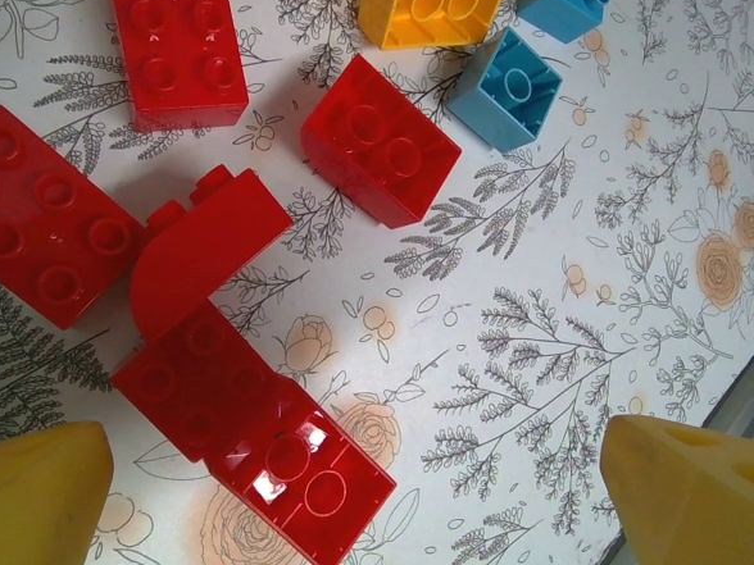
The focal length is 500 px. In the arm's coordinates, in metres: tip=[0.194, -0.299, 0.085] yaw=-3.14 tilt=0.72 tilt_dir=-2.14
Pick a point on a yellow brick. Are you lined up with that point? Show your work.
Yellow brick: pixel (440, 0)
Going straight down, the gripper lands at: (282, 406)
Error right in the image ≈ 0.055 m
Error up in the image ≈ 0.134 m
Image right, in the arm's axes = (cos(yaw), sin(yaw)) = (cos(-3.14), sin(-3.14)) = (-1.000, -0.002)
Image up, in the arm's axes = (-sin(yaw), cos(yaw)) = (0.002, -1.000)
Move = error right × image right + error up × image up = 0.055 × (-1.000, -0.002) + 0.134 × (0.002, -1.000) = (-0.055, -0.134) m
Target = tip + move = (0.194, -0.299) + (-0.055, -0.134) = (0.139, -0.433) m
Distance to move = √((-0.055)² + (-0.134)²) = 0.145 m
Lined up (within 0.02 m)? 0.145 ≥ 0.02, so no
